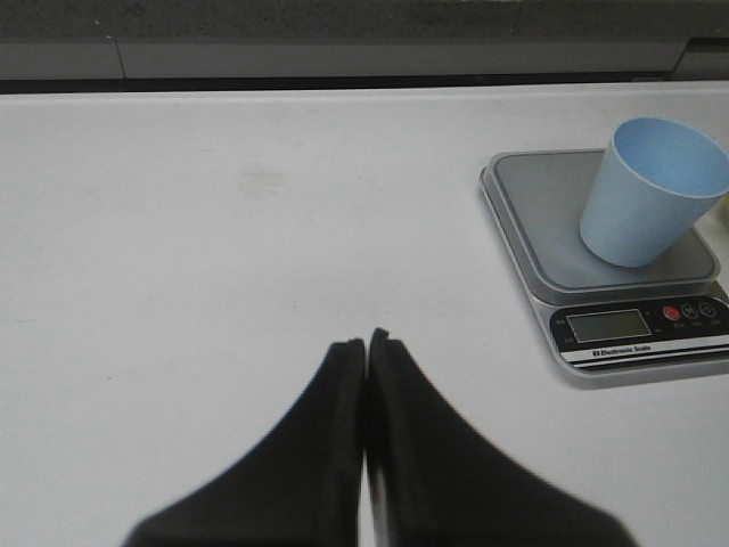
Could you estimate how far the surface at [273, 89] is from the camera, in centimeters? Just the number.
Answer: 57.5
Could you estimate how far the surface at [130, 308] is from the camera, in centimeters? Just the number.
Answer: 38.7
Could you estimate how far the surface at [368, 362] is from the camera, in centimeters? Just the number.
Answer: 13.8
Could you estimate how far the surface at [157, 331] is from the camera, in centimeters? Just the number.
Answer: 37.8
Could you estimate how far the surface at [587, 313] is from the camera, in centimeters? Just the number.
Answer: 38.9
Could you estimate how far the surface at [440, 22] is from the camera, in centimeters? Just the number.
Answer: 53.7
